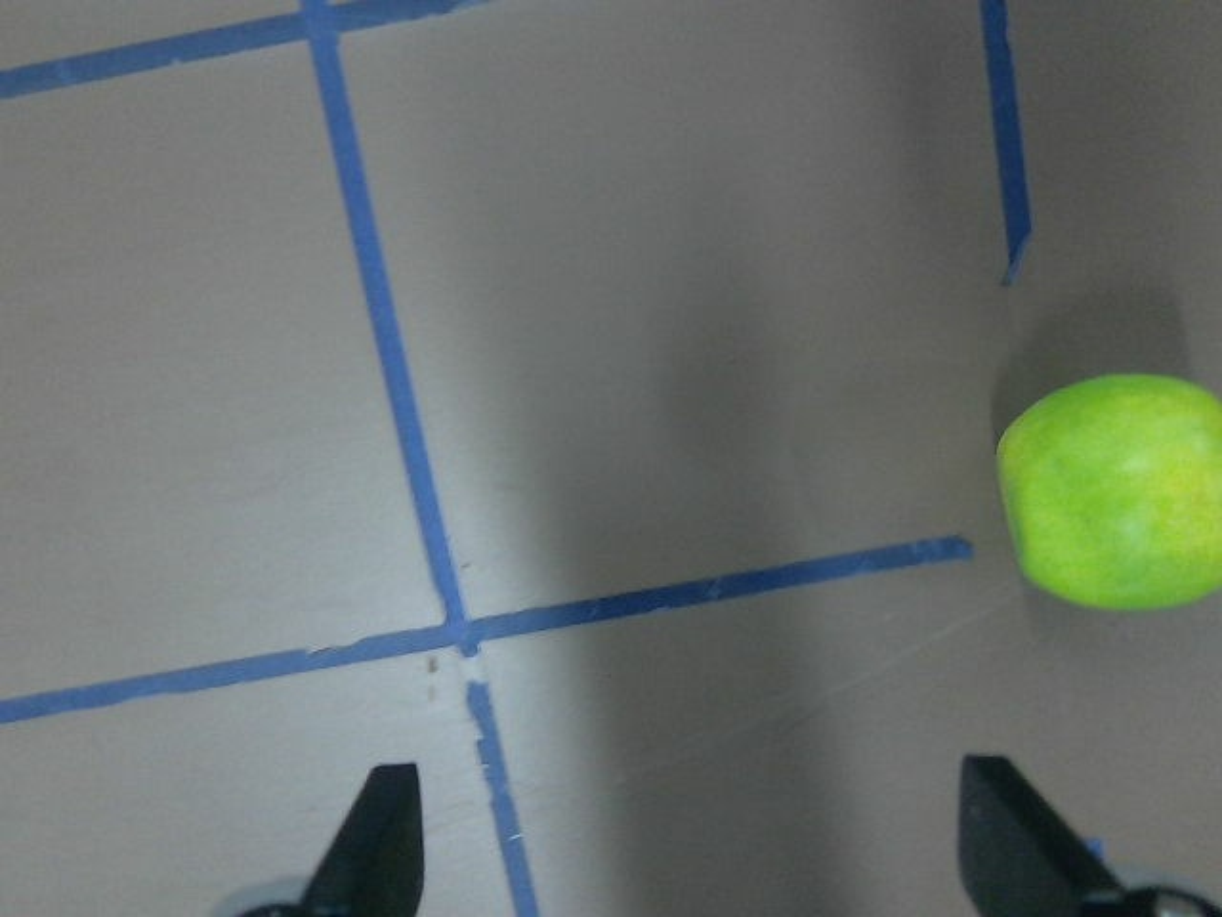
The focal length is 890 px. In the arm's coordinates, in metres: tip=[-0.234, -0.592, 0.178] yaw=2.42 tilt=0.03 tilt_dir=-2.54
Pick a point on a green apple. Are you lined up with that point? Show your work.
Green apple: at (1110, 467)
Spot straight below the gripper: (648, 563)
Error right in the picture ~ 0.152 m
Error up in the picture ~ 0.041 m
Picture right, in the arm's axes = (cos(yaw), sin(yaw)) = (cos(2.42), sin(2.42)) = (-0.751, 0.661)
Picture up, in the arm's axes = (-sin(yaw), cos(yaw)) = (-0.661, -0.751)
Move = error right * picture right + error up * picture up = 0.152 * (-0.751, 0.661) + 0.041 * (-0.661, -0.751) = (-0.141, 0.070) m
New position = tip + move = (-0.234, -0.592) + (-0.141, 0.070) = (-0.375, -0.522) m
Distance to move = sqrt((-0.141)**2 + 0.070**2) = 0.157 m
Lined up (within 0.02 m)? 0.157 >= 0.02, so no
